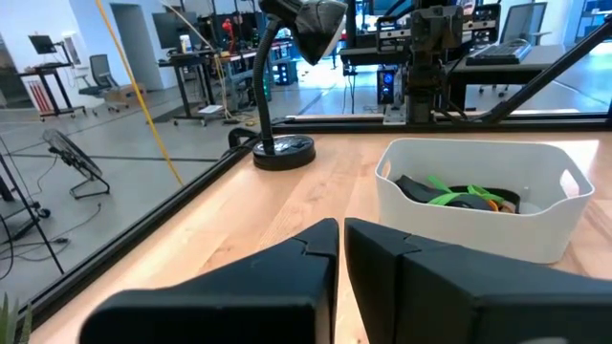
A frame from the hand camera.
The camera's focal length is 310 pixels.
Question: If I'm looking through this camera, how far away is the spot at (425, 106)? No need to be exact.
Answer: About 683 mm.

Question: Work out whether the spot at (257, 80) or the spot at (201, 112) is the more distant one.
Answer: The spot at (201, 112).

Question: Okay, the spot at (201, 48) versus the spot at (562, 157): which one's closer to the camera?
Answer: The spot at (562, 157).

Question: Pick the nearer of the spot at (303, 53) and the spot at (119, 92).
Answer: The spot at (303, 53).

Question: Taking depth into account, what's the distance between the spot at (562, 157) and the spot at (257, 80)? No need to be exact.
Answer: About 486 mm.

